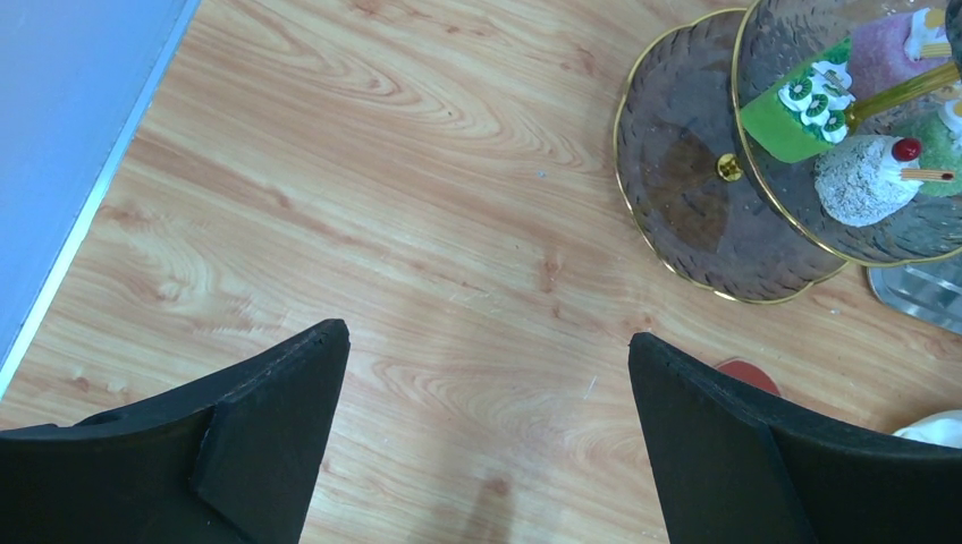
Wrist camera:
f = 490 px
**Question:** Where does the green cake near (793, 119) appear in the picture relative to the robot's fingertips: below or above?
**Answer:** Above.

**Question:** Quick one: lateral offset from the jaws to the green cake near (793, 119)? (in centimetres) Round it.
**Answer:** Right: 17 centimetres.

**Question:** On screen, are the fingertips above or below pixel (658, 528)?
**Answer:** Above.

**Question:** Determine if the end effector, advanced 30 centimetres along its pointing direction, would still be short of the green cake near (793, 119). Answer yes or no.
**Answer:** No.

